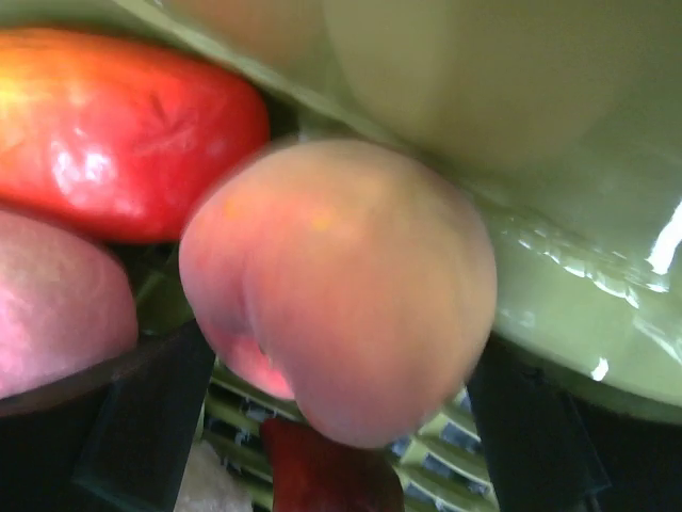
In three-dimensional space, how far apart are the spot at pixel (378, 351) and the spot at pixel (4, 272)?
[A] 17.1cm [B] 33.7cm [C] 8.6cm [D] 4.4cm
C
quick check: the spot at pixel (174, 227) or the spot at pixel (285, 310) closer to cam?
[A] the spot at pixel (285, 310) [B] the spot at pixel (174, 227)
A
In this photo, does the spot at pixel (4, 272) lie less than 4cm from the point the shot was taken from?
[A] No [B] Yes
A
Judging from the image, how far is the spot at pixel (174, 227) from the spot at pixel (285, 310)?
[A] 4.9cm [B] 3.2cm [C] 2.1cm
A
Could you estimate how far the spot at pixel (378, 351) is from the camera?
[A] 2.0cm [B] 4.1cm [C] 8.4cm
C
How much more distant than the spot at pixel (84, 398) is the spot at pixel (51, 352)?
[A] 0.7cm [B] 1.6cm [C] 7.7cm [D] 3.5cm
D
